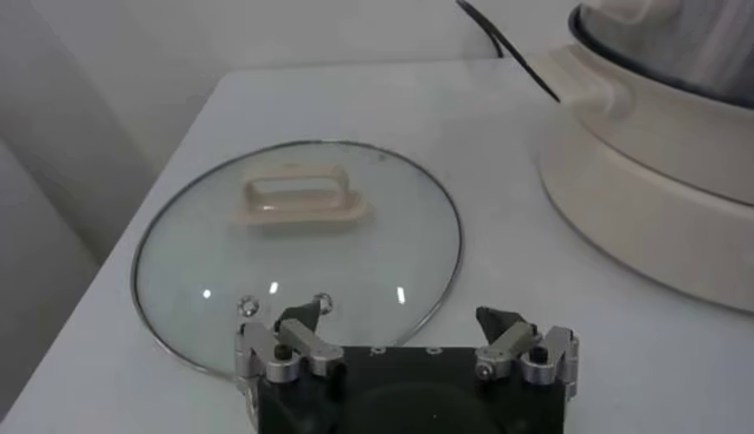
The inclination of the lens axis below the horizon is 43°.
